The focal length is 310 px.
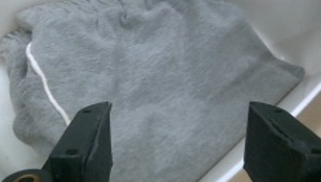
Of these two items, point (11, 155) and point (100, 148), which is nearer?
point (100, 148)

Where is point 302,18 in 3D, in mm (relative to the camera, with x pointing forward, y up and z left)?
(275, 64, -125)

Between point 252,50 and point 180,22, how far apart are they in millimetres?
73

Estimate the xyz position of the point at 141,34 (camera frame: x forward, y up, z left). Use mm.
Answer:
(243, 44, 15)

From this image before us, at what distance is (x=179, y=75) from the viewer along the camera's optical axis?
0.800 ft

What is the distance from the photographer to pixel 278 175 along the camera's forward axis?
80 mm

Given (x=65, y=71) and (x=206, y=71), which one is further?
(x=206, y=71)

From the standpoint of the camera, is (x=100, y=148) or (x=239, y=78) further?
(x=239, y=78)

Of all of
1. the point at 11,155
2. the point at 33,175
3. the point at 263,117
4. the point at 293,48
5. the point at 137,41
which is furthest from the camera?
the point at 293,48

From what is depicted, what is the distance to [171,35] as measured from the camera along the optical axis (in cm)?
24.7

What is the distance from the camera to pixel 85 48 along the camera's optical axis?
0.200 m

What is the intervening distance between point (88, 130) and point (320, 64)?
0.245 metres

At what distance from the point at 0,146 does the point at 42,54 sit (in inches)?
3.07

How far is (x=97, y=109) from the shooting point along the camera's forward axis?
0.097m

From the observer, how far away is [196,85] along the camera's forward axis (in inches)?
9.64

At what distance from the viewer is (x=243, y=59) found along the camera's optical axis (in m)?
0.275

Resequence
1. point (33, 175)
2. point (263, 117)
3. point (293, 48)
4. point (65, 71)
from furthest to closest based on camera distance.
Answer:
1. point (293, 48)
2. point (65, 71)
3. point (263, 117)
4. point (33, 175)

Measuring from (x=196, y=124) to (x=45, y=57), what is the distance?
4.20 inches

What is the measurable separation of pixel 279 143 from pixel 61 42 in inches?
6.05

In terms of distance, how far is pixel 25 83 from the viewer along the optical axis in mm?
164

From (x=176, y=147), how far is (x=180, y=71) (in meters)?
0.083

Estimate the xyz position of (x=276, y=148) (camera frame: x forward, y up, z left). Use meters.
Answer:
(0.081, -0.015, -0.031)

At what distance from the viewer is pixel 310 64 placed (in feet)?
0.923
